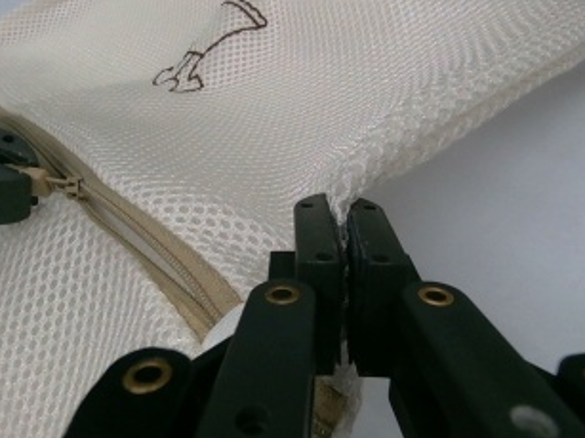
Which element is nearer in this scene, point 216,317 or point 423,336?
point 423,336

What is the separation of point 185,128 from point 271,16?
9.4 centimetres

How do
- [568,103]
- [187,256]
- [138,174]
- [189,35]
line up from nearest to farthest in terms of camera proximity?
[187,256] < [138,174] < [568,103] < [189,35]

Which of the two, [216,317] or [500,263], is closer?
[216,317]

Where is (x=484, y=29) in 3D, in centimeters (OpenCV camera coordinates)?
(8.2, -8.1, 17.4)

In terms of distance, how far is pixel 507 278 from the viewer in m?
0.150

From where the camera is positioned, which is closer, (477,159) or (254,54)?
(477,159)

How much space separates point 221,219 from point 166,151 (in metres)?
0.076

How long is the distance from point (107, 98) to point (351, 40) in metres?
0.142

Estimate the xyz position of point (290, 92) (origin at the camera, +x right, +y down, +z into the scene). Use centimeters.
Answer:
(-0.1, -6.7, 21.9)

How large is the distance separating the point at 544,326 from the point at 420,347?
0.337 feet

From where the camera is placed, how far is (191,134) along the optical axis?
203mm

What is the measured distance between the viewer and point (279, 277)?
0.275 ft

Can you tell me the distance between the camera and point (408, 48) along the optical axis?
196 mm

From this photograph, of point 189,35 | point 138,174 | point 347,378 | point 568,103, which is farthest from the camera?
point 189,35

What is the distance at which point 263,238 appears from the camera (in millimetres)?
113

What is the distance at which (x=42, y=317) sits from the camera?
12.8 centimetres

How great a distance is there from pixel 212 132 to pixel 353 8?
0.103 metres

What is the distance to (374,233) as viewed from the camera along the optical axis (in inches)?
3.42

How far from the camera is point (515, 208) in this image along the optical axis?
166 mm

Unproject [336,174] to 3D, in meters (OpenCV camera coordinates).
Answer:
(0.013, -0.013, 0.122)

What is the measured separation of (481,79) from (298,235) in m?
0.093

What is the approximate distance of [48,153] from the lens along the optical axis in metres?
0.170
